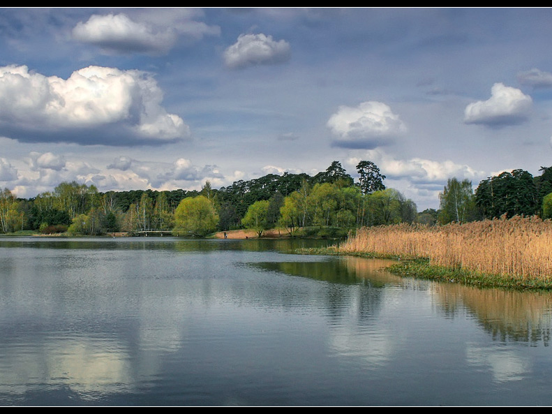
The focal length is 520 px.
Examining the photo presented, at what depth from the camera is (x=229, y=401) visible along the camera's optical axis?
7284 mm

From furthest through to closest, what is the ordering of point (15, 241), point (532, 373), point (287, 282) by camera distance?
point (15, 241)
point (287, 282)
point (532, 373)

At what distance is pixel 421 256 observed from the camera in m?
29.7

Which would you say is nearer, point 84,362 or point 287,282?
point 84,362

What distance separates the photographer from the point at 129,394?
7.59 m

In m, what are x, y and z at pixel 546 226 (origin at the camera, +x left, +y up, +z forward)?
(-10.51, -0.76, 20.14)

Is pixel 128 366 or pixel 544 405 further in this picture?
pixel 128 366

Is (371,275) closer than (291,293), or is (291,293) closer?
(291,293)

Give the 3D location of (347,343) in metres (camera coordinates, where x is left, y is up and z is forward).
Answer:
(-1.46, -2.77, 10.56)

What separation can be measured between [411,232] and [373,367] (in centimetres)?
2392

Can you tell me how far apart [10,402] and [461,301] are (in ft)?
41.1

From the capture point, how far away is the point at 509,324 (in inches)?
480

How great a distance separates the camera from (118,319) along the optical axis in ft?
42.8

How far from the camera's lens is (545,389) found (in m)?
7.74

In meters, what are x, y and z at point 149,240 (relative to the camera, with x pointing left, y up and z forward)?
(19.26, -5.11, 79.20)

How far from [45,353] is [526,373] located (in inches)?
335

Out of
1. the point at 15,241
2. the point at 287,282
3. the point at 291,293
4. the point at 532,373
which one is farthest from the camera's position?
the point at 15,241

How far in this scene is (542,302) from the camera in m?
15.2

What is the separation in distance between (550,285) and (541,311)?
15.4 feet

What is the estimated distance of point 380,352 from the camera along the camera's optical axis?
385 inches

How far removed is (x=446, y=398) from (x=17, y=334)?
29.5 feet

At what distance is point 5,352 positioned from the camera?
32.1 ft

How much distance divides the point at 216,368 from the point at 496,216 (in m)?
74.0
